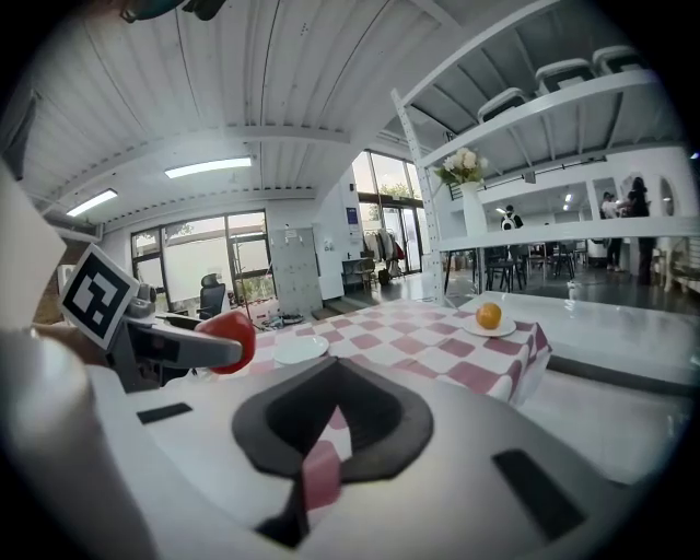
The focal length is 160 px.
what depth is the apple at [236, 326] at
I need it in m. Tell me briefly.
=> The camera is separated from the apple at [236, 326] by 0.163 metres.
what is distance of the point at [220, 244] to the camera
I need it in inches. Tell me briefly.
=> The z-distance from the camera to the point at [220, 244] is 122.2 inches.
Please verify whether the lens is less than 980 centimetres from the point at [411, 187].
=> Yes.
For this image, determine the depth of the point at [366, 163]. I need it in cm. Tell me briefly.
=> The point at [366, 163] appears at a camera distance of 463.9 centimetres.
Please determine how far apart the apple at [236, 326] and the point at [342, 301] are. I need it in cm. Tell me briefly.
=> The apple at [236, 326] and the point at [342, 301] sit about 325.3 centimetres from each other.
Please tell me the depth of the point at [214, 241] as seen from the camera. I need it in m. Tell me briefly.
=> Measured from the camera, the point at [214, 241] is 3.047 metres away.
